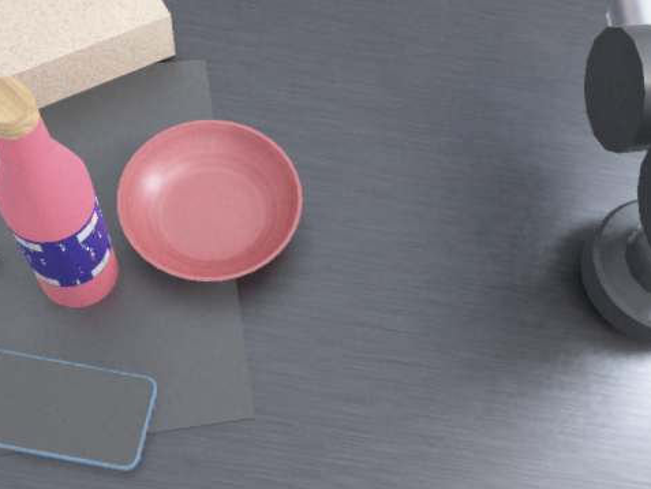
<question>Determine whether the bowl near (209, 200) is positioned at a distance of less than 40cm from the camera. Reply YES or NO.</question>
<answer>NO</answer>
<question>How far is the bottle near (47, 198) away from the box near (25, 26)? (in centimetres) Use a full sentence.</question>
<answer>As the crow flies, the bottle near (47, 198) to the box near (25, 26) is 24.7cm.</answer>
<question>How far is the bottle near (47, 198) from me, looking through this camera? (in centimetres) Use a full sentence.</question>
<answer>Along the camera's viewing axis, the bottle near (47, 198) is 52.6cm out.</answer>
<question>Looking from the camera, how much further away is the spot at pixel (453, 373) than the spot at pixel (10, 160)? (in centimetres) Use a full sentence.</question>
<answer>Behind the spot at pixel (10, 160), at a greater camera distance, sits the spot at pixel (453, 373), by 16.9cm.</answer>
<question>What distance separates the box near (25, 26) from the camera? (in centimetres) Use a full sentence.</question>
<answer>The distance between the lens and the box near (25, 26) is 70.7cm.</answer>
